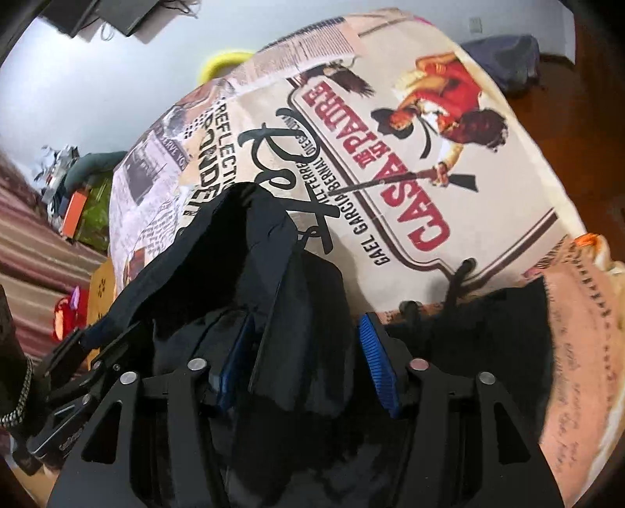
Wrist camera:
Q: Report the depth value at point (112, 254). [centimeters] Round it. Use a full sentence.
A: The depth of point (112, 254) is 40 centimetres.
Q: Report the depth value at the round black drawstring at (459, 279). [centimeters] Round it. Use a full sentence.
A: The depth of the round black drawstring at (459, 279) is 16 centimetres.
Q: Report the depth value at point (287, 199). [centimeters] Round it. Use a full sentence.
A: The depth of point (287, 199) is 24 centimetres.
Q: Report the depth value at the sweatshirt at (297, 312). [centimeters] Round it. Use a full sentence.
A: The depth of the sweatshirt at (297, 312) is 12 centimetres.
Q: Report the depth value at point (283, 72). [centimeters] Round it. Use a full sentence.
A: The depth of point (283, 72) is 27 centimetres.
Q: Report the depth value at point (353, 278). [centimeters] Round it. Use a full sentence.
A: The depth of point (353, 278) is 19 centimetres.
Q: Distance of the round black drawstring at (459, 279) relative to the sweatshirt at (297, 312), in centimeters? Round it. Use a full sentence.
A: The sweatshirt at (297, 312) and the round black drawstring at (459, 279) are 13 centimetres apart.
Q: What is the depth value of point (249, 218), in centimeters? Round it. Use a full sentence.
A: In this image, the depth of point (249, 218) is roughly 18 centimetres.
